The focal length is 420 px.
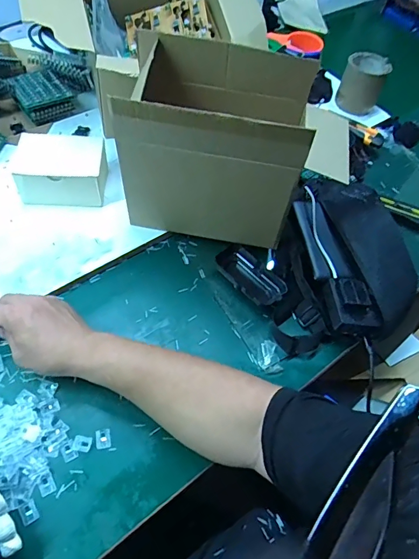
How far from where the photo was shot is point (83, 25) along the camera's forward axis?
0.601m

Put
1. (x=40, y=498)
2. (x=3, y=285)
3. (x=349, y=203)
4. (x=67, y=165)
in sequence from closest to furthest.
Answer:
(x=40, y=498) → (x=3, y=285) → (x=67, y=165) → (x=349, y=203)

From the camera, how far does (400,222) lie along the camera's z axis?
2.446 feet

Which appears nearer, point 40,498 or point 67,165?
point 40,498

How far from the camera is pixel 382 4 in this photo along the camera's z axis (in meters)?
1.204

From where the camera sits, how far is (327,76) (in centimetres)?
92.9

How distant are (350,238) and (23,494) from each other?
534 mm

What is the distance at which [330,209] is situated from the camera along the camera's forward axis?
66.6 cm

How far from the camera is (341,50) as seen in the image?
1.326m

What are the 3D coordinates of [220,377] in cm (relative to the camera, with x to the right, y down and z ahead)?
(1.2, 10.8, 46.1)

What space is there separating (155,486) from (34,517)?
0.127 m

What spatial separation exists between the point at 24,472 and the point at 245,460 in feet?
0.778

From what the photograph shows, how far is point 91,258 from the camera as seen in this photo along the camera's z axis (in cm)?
59.3

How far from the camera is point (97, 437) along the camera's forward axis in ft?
1.566

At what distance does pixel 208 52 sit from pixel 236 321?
345 millimetres

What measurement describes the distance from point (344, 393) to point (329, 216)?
0.954ft

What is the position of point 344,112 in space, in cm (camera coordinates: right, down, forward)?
(27.0, -33.3, 83.4)

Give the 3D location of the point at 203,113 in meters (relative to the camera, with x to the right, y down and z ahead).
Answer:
(-0.006, -0.174, 0.437)

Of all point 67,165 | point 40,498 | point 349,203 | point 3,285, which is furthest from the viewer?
point 349,203

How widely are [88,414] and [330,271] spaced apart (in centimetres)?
37.9

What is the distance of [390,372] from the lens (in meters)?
0.686

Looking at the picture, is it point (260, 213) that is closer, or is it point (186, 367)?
point (186, 367)
